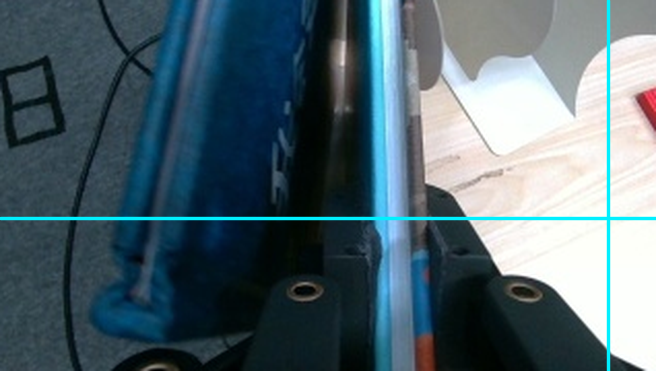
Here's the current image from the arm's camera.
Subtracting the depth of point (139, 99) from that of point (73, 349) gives -16 cm.
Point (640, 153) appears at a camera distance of 37 cm.
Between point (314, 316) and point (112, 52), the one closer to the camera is point (314, 316).
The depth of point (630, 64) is 40 cm.
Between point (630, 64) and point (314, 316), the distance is 46 cm.
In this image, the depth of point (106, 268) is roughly 95 cm.
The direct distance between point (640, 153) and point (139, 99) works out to 100 cm.
